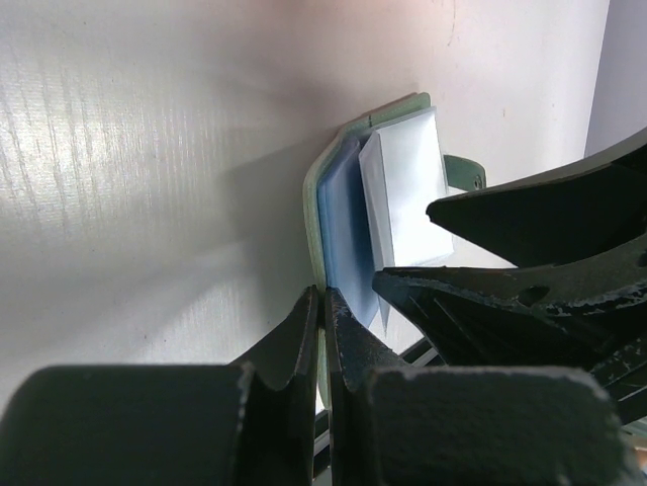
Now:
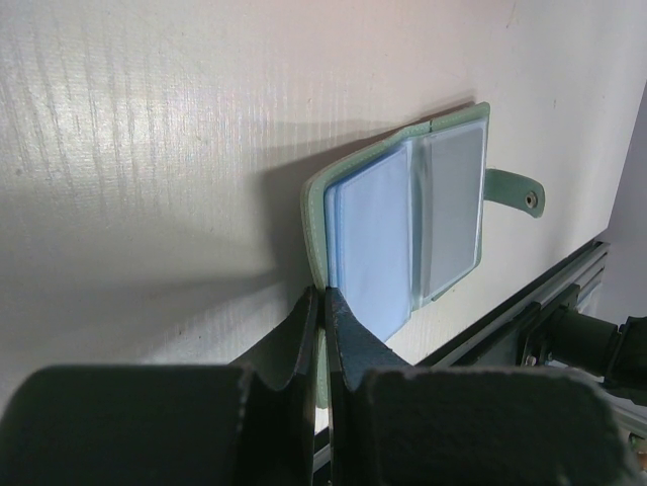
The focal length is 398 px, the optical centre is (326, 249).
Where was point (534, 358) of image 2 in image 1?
hidden
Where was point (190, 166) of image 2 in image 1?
[147, 181]
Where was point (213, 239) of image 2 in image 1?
[173, 247]
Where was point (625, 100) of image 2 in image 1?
[576, 106]
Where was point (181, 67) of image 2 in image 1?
[134, 93]
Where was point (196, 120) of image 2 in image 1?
[151, 140]
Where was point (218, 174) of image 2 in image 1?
[175, 188]
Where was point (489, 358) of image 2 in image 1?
hidden
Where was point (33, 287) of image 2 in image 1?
[1, 296]
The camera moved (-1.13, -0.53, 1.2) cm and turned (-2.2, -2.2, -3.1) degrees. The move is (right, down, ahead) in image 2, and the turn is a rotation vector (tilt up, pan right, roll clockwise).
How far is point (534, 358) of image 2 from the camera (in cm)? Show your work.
In image 1: hidden, so can't triangulate
Depth by eye ≈ 44.4 cm
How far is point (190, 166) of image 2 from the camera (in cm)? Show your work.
In image 1: (147, 181)
Lens distortion: small
Without the rotation = (147, 181) rotated by (2.2, 2.2, 3.1) degrees = (168, 157)
Shift in x = 168 − 190 = -22 px
Pixels from centre = 168 − 326 = -158 px
Depth = (focal length × move right − pixels from centre × move ahead) ÷ shift = (398 × (-1.13) − (-158) × 1.2) ÷ (-22) = (-449.74 − (-189.6)) ÷ (-22) = -260.14 ÷ (-22) = 11.8 cm
